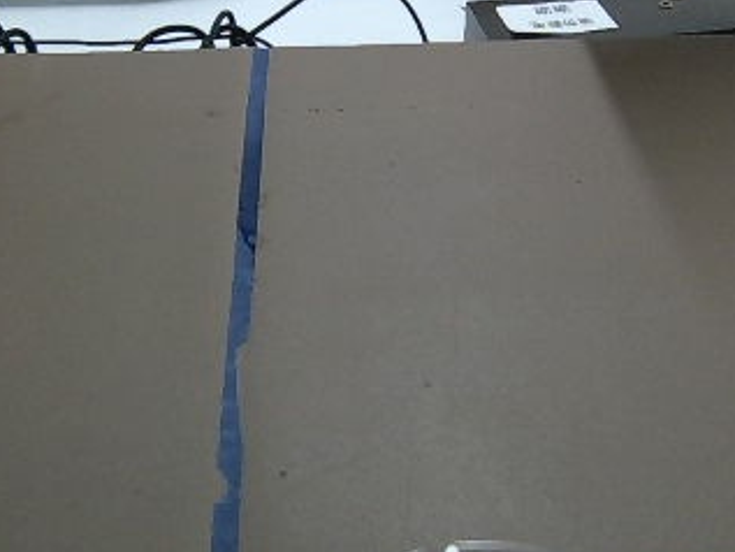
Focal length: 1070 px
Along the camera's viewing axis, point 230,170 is 574 millimeters out.
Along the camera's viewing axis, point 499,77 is 648 millimeters out.
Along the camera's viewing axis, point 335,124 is 607 millimeters out.
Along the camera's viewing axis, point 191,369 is 460 millimeters out.
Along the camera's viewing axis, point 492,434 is 432 millimeters out.
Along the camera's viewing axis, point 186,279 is 506 millimeters out.
